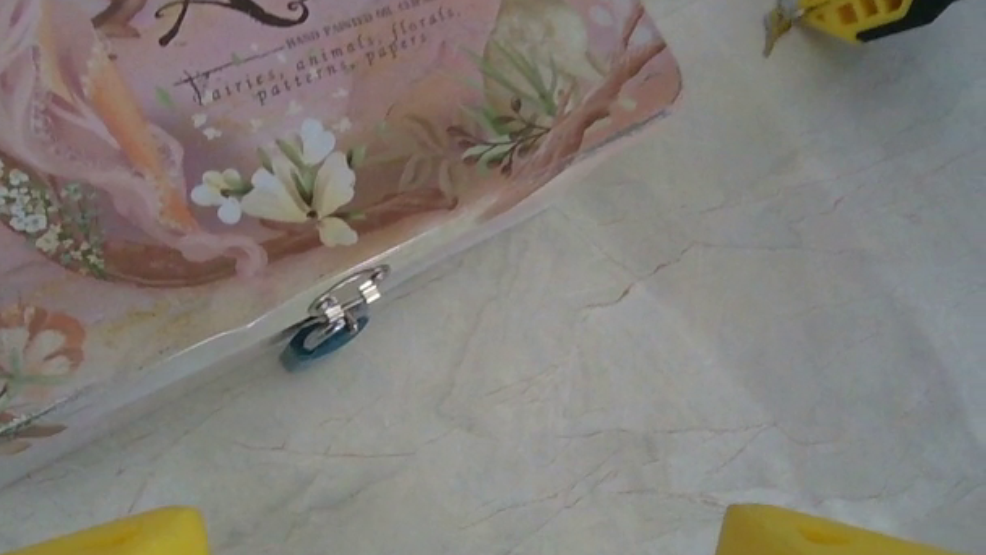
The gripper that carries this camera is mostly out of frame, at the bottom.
What translation, sideways and vertical only, points the jaws at the pink storybook-print box at (273,103)? Use mm. Number only. Use signs: + is left and down.
(45, -48)
State the lateral offset of the small blue padlock at (325,333) with respect to the gripper tips. Use mm. Number only. Use signs: + is left.
36
depth from camera for the pink storybook-print box at (273,103)
Use mm. Number only.
151
